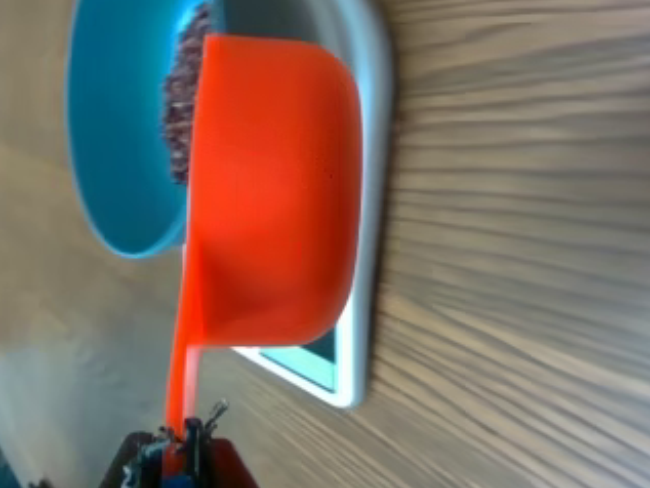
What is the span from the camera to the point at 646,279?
24.2 centimetres

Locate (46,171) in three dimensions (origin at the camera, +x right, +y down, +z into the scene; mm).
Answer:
(-308, -81, 695)

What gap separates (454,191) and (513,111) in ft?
0.134

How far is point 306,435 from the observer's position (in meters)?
0.375

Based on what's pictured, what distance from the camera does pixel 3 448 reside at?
858 mm

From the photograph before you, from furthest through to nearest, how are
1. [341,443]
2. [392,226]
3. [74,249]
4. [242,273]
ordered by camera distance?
1. [74,249]
2. [341,443]
3. [392,226]
4. [242,273]

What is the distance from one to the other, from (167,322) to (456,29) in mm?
303

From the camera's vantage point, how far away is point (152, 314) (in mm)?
509

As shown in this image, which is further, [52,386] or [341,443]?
[52,386]

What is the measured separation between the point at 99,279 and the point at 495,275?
41.2cm

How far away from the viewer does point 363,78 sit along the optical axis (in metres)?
0.301

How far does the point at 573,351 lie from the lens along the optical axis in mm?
261

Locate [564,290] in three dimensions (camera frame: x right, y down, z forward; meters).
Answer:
(0.085, 0.017, 0.262)

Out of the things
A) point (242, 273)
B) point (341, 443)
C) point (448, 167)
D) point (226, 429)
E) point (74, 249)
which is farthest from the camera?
point (74, 249)

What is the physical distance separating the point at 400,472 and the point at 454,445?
0.121 ft

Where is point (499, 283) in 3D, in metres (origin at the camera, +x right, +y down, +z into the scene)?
(0.067, 0.016, 0.282)

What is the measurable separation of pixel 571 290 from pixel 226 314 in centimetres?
18.5

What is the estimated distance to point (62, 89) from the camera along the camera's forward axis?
2.131 feet

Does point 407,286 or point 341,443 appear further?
point 341,443

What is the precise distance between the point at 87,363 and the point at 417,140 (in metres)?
0.441

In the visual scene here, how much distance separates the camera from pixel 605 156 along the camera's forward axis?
0.819 ft

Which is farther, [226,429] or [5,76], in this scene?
[5,76]

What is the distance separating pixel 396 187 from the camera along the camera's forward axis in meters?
0.320
